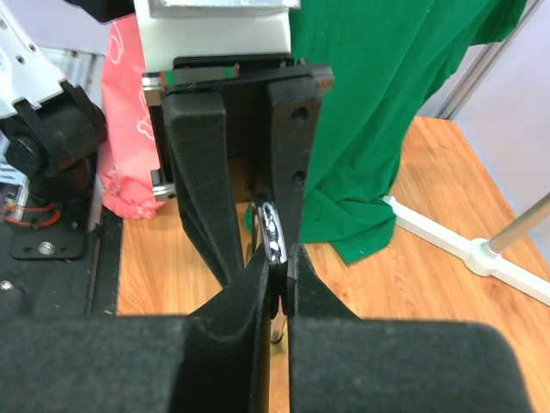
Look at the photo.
Operator: What's the range from the camera to point (452, 94)?
Robot: 0.841 m.
Operator: What depth would a depth sensor at the camera report for point (11, 143)?
Robot: Looks like 0.375 m.
Operator: So how far away from us is point (342, 253) in this picture?
Robot: Looks like 0.531 m.
Operator: What's the z-distance of point (440, 79) from the camera?
Robot: That's 0.543 m.
Operator: Give me the range from the camera to point (33, 59).
Robot: That's 0.357 m.
